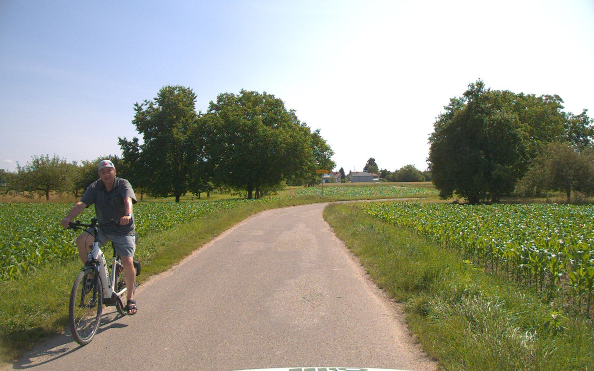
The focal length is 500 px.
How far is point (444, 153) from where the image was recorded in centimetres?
4241

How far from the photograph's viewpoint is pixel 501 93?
46248 mm

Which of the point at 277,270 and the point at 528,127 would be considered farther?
the point at 528,127

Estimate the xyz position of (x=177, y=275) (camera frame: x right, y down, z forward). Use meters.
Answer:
(-2.24, 1.60, 8.99)

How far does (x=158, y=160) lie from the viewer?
181 ft

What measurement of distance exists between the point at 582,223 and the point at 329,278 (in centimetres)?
1455

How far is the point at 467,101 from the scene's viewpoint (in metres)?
42.0

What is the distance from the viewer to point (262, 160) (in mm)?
53422

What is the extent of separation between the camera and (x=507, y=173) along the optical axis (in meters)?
40.1

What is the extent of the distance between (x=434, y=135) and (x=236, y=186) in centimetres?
2249

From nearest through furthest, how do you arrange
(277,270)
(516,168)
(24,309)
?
(24,309), (277,270), (516,168)

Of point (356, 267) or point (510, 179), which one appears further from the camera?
point (510, 179)

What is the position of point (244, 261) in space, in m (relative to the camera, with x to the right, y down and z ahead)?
(-1.15, 1.53, 10.09)

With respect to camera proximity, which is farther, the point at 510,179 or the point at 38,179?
the point at 38,179

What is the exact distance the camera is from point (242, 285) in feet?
25.0

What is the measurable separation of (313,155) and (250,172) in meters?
7.09

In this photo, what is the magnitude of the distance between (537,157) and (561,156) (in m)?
2.92

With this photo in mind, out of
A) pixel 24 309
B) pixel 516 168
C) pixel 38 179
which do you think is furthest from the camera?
pixel 38 179

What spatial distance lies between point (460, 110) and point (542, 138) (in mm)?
9280

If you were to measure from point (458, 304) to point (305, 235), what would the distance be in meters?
9.91

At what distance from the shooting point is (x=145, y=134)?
193 ft

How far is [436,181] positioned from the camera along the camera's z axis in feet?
145

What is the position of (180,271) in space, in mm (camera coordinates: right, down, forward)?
(-2292, 1598, 9418)
